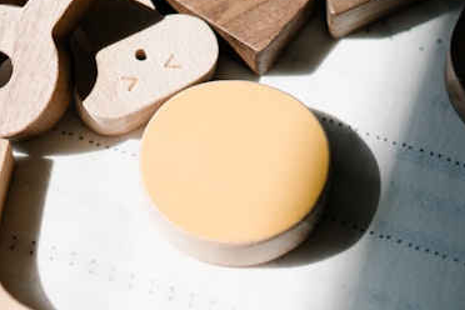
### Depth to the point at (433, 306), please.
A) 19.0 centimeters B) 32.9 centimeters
B) 32.9 centimeters

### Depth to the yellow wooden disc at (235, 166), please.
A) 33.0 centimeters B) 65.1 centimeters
A) 33.0 centimeters

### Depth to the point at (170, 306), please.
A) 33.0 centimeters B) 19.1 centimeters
A) 33.0 centimeters

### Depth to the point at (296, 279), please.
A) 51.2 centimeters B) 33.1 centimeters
B) 33.1 centimeters

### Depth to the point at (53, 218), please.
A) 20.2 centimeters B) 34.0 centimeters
B) 34.0 centimeters

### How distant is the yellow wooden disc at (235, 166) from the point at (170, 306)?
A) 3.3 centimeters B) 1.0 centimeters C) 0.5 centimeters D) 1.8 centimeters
A) 3.3 centimeters

